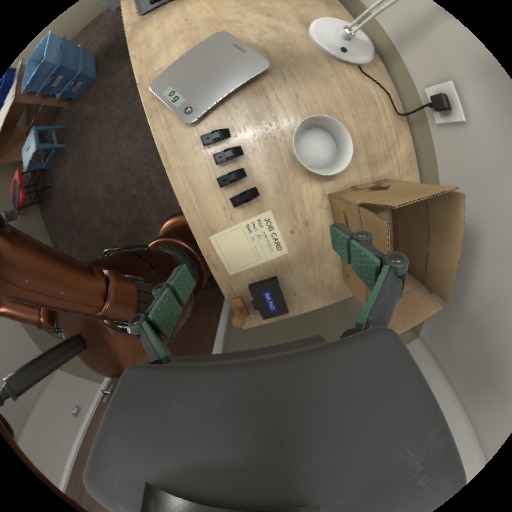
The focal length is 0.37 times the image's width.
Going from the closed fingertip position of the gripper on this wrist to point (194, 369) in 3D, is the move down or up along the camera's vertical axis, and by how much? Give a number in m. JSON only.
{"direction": "down", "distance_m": 0.032}

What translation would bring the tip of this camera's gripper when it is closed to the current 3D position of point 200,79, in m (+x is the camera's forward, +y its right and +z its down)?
(0.076, -0.114, -0.357)

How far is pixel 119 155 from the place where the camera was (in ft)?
3.428

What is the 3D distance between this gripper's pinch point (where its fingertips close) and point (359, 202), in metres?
0.188

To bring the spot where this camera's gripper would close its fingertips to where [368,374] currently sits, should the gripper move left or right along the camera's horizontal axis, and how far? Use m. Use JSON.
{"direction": "right", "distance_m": 0.022}

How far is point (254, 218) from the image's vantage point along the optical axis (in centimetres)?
38.8

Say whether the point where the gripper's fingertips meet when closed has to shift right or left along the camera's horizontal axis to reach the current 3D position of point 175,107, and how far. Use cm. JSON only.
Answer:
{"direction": "left", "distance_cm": 16.5}

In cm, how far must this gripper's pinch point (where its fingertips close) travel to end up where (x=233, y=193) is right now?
23.9

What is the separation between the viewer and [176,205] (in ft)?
4.034

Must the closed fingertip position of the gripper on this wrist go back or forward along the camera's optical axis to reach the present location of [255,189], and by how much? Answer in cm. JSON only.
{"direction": "forward", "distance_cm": 18.4}

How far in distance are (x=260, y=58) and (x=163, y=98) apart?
217 mm

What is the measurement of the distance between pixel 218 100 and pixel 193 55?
149 mm

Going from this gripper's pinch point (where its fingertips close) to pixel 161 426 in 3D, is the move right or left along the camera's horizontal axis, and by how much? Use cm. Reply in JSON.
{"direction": "left", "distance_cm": 2.5}

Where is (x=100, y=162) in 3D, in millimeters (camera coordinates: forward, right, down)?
(1048, -1306, -785)

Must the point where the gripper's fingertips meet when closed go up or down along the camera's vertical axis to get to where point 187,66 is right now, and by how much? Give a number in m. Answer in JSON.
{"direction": "up", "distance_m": 0.398}

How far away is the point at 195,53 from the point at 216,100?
150 millimetres

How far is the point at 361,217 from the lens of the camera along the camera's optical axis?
24.3 centimetres

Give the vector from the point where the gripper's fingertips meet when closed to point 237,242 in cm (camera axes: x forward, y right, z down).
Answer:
(23.9, -4.2, -3.0)

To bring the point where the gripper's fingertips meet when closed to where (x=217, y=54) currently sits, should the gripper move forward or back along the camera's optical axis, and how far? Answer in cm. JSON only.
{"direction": "forward", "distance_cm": 4.9}

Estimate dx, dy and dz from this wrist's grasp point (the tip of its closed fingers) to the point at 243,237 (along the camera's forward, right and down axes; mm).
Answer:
(234, -29, -41)
